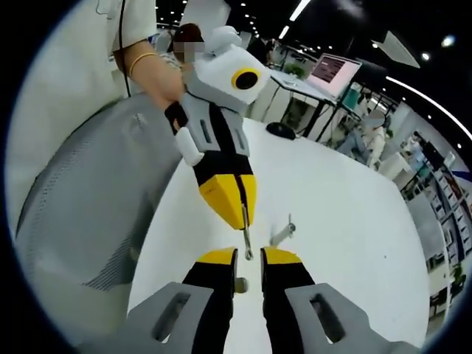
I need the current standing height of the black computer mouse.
The black computer mouse rises 3.4 cm from the table.

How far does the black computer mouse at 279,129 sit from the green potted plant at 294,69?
distance from the green potted plant at 294,69 to the black computer mouse at 279,129 is roughly 310.1 cm

